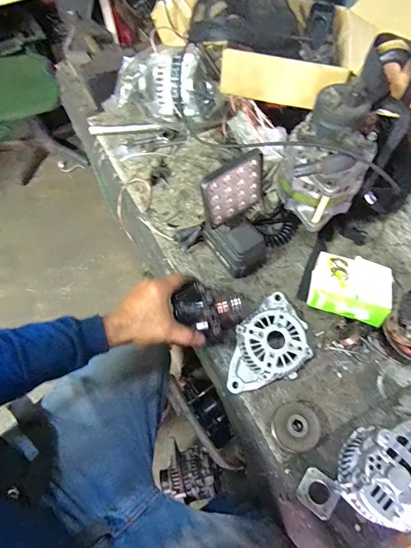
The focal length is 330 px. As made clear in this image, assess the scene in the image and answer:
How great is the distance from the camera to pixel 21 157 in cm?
152.9

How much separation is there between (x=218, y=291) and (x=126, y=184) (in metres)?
0.338

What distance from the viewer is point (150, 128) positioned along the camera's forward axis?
2.667 ft

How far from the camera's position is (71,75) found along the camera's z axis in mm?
914

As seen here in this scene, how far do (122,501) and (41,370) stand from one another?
8.54 inches

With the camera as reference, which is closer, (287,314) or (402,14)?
(287,314)

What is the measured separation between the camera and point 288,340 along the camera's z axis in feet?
1.760

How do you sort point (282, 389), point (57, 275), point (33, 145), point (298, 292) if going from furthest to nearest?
1. point (33, 145)
2. point (57, 275)
3. point (298, 292)
4. point (282, 389)

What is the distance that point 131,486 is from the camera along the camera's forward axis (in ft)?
1.532

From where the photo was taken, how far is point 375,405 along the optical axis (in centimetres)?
53.1

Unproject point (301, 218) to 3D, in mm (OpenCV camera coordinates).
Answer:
(178, -103, 609)

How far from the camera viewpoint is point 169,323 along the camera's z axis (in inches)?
18.15

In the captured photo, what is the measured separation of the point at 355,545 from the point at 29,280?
1.257 metres

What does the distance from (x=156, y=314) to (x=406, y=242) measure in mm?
525

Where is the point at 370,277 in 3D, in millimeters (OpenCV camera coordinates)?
(278, 7, 555)

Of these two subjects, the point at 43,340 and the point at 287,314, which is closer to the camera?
the point at 43,340

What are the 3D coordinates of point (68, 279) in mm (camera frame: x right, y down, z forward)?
(-528, 21, 1271)

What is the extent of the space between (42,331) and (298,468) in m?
0.411

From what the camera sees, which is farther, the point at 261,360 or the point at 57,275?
the point at 57,275

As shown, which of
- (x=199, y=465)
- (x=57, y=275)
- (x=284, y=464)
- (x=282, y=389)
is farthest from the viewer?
(x=57, y=275)

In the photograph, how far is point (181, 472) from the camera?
2.814ft

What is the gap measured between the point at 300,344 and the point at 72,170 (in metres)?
1.392

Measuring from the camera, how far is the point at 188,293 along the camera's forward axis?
49.7cm
